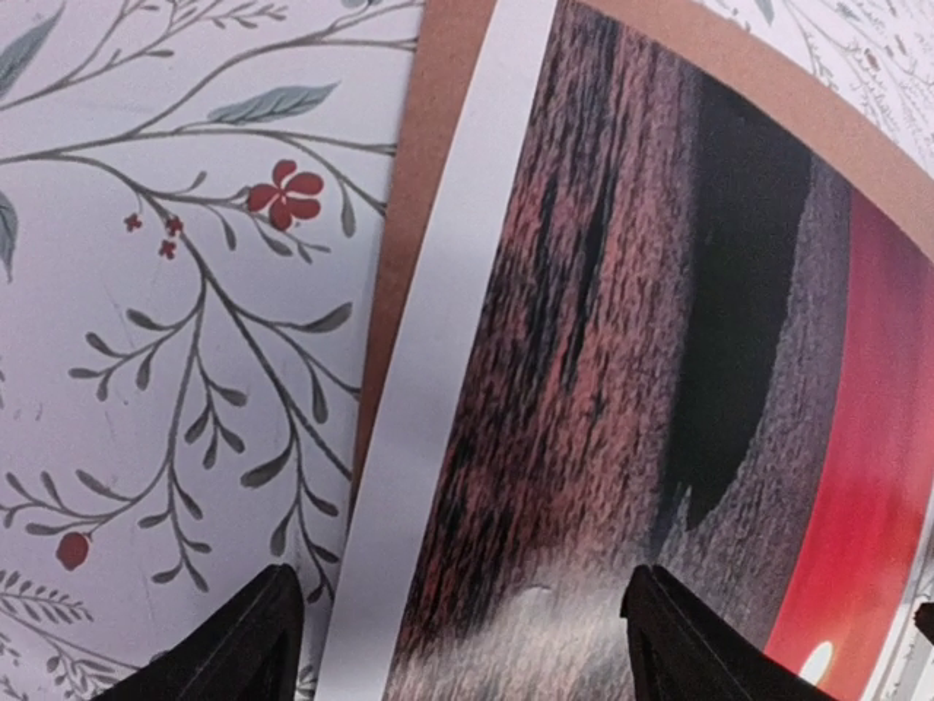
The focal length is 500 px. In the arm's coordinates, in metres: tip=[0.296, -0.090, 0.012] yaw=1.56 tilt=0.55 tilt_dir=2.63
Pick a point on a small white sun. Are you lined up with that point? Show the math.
Small white sun: at (815, 668)
Spot straight below the gripper: (451, 575)
Gap right in the picture ≈ 0.160 m
Gap up in the picture ≈ -0.085 m
Picture right, in the arm's axes = (cos(yaw), sin(yaw)) = (cos(1.56), sin(1.56)) = (0.011, 1.000)
Picture up, in the arm's axes = (-sin(yaw), cos(yaw)) = (-1.000, 0.011)
Move = gap right × picture right + gap up × picture up = 0.160 × (0.011, 1.000) + (-0.085) × (-1.000, 0.011) = (0.087, 0.159) m
New position = tip + move = (0.296, -0.090) + (0.087, 0.159) = (0.383, 0.069) m
Length of the move = √(0.087² + 0.159²) = 0.181 m
Lined up (within 0.02 m)? 0.181 ≥ 0.02, so no
